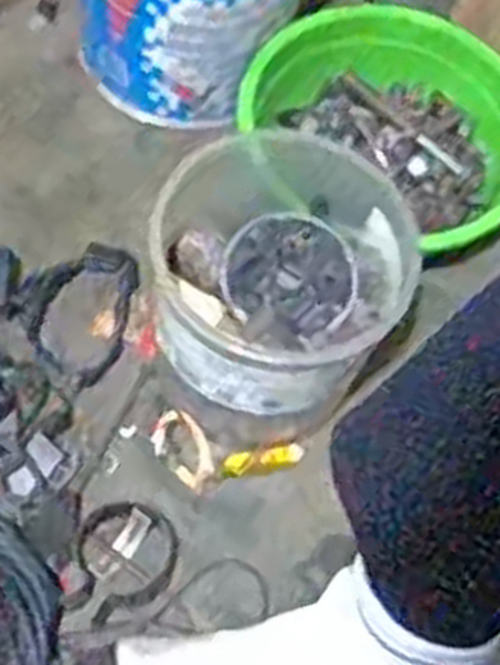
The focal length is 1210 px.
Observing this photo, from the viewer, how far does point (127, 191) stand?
1056 mm

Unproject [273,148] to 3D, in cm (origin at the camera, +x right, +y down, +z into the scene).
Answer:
(1.6, -12.7, 85.0)

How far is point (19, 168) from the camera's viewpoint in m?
1.038

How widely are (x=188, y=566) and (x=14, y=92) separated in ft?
1.486

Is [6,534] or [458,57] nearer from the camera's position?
[6,534]

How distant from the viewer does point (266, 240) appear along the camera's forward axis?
2.689ft

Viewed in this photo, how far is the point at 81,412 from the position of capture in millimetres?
878

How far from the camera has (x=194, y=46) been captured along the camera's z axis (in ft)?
3.068

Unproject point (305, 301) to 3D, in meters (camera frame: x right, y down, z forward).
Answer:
(0.036, -0.020, 0.809)

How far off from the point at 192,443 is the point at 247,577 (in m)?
0.103

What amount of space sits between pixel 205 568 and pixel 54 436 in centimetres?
14.2

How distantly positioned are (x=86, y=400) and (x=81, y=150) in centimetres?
26.7

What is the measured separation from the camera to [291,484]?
0.869 meters

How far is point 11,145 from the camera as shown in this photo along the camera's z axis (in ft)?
3.403

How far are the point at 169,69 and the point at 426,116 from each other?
21.0cm

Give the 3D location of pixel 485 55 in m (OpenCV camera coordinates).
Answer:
(0.182, -0.215, 0.972)

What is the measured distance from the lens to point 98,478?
850 millimetres

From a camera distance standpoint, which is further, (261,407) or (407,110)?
(407,110)

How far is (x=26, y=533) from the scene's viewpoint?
81.1 centimetres

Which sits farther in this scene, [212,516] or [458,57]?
[458,57]

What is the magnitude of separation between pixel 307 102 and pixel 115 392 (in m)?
0.298
